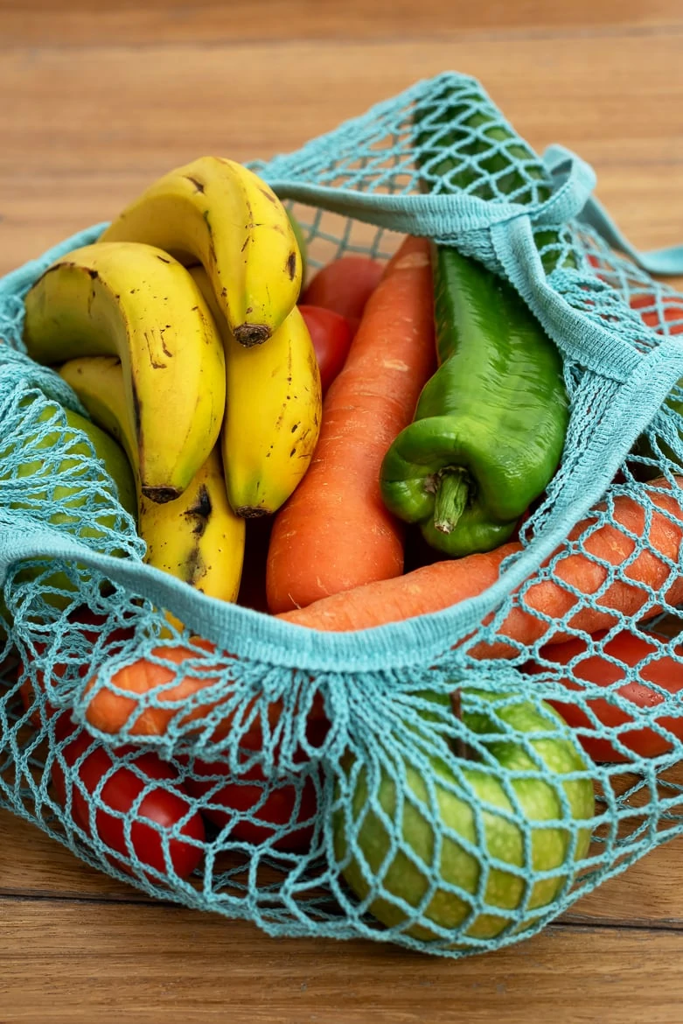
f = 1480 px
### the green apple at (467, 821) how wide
75 mm.

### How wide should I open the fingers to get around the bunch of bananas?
91 mm.

